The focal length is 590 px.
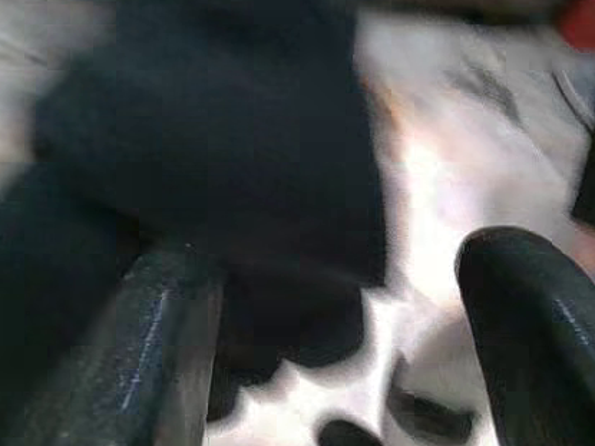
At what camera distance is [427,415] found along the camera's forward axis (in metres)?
0.502

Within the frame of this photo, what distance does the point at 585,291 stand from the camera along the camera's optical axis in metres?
0.072

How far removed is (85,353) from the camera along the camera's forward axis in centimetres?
6.5

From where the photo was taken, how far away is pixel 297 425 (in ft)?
2.768

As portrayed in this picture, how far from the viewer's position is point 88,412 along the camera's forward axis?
58 millimetres

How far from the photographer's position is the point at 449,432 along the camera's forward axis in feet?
1.639

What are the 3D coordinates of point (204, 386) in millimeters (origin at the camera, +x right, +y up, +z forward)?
(-13, -23, 81)

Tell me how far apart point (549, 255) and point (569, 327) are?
0.019 m

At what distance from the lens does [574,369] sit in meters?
0.063

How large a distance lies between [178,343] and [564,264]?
54mm

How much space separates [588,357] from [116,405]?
0.051 metres

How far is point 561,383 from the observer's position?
0.065m

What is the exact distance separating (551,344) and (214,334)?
0.048m

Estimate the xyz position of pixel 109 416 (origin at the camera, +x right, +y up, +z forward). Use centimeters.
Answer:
(-1.9, -1.9, 5.7)

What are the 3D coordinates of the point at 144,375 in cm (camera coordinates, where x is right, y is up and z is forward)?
(-1.6, -1.6, 6.2)

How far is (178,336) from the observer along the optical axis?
0.069 meters
